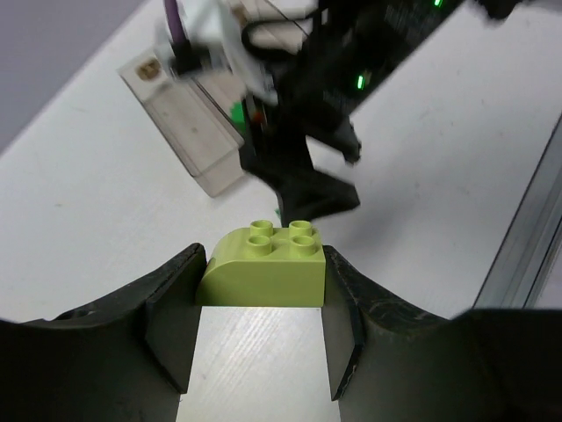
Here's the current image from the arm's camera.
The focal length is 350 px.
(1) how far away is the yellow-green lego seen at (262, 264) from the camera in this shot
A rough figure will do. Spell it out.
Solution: twelve centimetres
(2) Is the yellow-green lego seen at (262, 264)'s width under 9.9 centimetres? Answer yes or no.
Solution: yes
